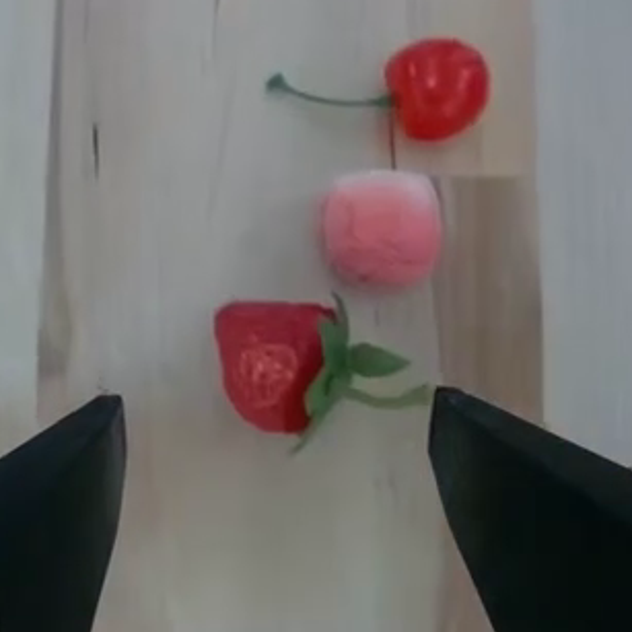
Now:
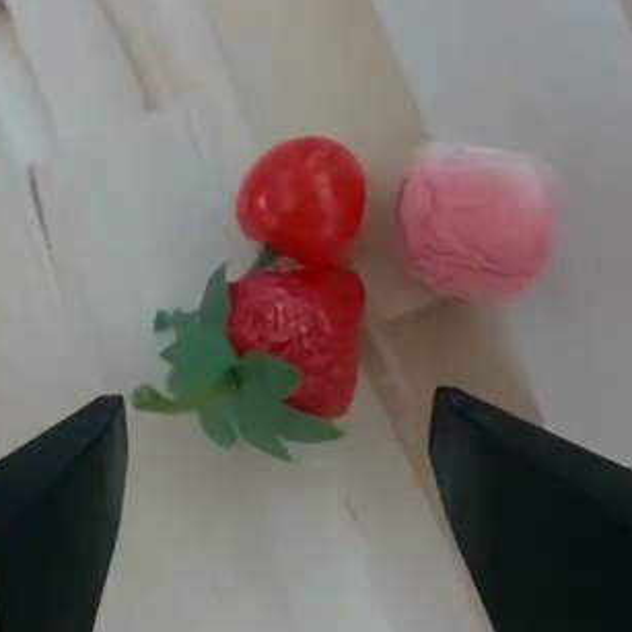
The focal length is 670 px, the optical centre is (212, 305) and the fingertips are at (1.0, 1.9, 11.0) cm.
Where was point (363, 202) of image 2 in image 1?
[483, 102]
